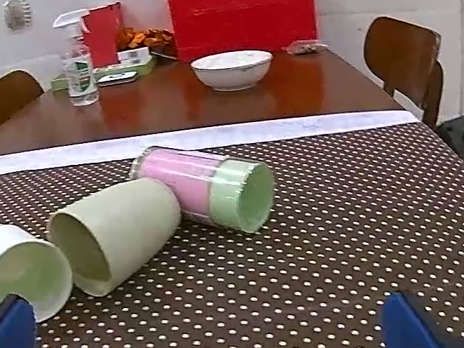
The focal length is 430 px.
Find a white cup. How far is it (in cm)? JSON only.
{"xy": [24, 264], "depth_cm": 33.5}
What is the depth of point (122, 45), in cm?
128.9
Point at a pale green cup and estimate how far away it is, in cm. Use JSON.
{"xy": [242, 188], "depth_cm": 37.8}
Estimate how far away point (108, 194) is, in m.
0.363
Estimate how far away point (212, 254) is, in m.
0.389
